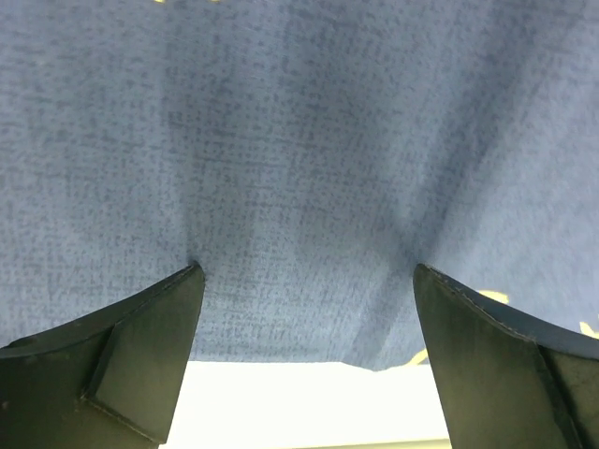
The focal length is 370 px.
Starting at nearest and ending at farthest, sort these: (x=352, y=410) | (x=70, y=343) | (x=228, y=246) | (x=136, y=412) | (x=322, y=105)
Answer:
(x=70, y=343) → (x=136, y=412) → (x=322, y=105) → (x=228, y=246) → (x=352, y=410)

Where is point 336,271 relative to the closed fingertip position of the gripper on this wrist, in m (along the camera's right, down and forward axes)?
(0.013, 0.001, 0.006)

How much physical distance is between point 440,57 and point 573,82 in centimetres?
5.0

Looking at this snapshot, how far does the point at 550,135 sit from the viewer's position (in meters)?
0.132

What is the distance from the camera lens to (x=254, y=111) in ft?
0.370

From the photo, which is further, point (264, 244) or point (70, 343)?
point (264, 244)

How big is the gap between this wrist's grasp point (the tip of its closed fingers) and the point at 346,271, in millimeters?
19

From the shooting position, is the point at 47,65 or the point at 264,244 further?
the point at 264,244

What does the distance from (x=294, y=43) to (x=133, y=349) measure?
0.304ft

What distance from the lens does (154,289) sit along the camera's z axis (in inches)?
4.45

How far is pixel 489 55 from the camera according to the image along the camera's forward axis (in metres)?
0.113

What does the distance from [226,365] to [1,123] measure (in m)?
0.136

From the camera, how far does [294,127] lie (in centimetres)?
11.8

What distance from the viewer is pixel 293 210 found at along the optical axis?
0.135 metres

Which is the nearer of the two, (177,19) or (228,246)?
(177,19)

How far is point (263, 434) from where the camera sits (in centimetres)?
22.8

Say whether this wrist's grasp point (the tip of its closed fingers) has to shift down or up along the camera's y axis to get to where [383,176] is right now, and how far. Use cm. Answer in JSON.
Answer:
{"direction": "up", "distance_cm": 3.7}

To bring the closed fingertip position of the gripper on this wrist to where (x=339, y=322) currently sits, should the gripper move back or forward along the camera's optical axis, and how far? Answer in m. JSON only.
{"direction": "forward", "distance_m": 0.024}

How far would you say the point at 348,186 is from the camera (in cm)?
13.3

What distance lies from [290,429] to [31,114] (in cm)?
21.5

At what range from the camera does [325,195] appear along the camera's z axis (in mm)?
134

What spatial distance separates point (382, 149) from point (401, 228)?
37 mm

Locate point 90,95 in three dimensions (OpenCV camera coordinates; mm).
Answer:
(-61, -37, 104)

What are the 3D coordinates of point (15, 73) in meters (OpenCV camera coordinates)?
(-0.079, -0.041, 0.098)

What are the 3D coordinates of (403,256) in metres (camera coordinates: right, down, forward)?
(0.042, 0.013, 0.155)

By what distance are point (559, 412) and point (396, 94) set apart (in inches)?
3.64

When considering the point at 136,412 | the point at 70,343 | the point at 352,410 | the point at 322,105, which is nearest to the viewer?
the point at 70,343
